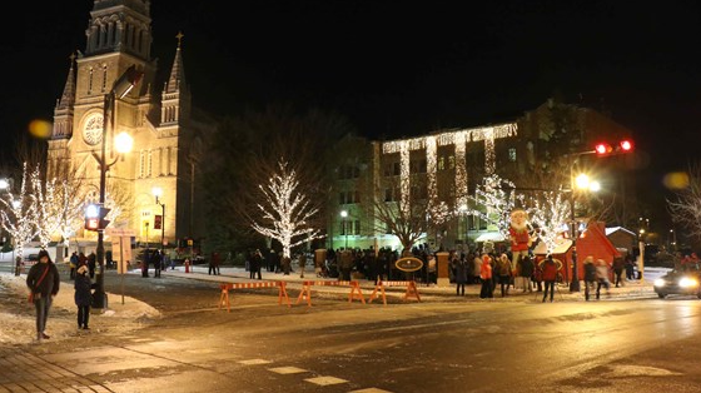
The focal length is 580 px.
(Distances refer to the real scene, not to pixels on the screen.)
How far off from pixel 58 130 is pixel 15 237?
46106 millimetres

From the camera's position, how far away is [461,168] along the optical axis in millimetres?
45002

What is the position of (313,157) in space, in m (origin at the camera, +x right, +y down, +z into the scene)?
(-3.40, -3.63, 52.92)

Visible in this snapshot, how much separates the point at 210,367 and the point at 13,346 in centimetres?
526

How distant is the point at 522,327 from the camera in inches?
530

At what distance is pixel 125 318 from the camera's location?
16004 mm

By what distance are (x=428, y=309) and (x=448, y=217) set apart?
24.1m

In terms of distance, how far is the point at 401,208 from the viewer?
3950cm

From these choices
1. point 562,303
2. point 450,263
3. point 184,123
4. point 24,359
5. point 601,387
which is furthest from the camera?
point 184,123

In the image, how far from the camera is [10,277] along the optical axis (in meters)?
31.0

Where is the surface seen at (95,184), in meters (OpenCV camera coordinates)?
(-31.78, -1.48, 71.45)

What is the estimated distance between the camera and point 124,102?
73497mm

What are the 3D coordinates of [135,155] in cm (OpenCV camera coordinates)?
(-2741, -519, 7316)

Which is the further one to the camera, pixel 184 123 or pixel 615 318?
pixel 184 123

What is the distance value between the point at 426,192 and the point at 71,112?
57.6 metres

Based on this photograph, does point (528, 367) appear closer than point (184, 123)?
Yes

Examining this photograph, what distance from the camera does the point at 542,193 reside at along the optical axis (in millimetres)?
36977

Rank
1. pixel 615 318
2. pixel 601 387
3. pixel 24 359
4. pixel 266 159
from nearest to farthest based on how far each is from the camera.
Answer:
1. pixel 601 387
2. pixel 24 359
3. pixel 615 318
4. pixel 266 159

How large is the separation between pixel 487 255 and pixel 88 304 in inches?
576

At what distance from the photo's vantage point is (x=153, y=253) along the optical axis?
3990 centimetres

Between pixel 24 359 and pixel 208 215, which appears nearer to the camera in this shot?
pixel 24 359

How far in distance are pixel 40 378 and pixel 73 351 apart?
106 inches

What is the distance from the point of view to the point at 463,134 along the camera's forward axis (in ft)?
182
